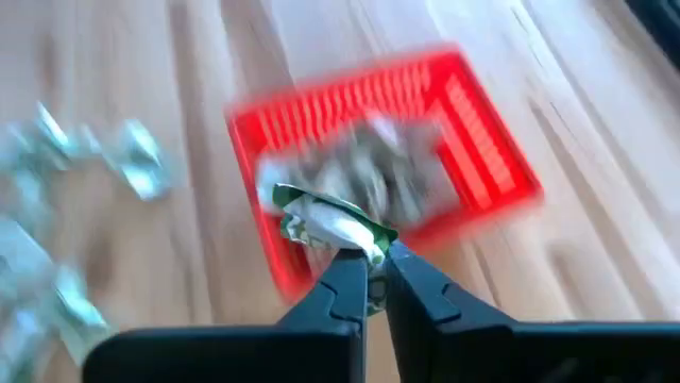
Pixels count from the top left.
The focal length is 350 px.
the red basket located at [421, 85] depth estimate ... 231 mm
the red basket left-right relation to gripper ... right
